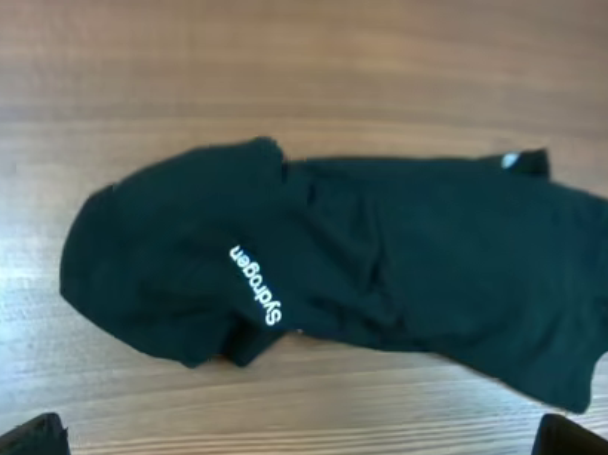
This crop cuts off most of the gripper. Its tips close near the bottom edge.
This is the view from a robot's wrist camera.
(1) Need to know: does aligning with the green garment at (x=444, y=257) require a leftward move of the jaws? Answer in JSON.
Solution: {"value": false}
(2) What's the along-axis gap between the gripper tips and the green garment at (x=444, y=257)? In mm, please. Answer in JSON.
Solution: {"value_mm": 330}
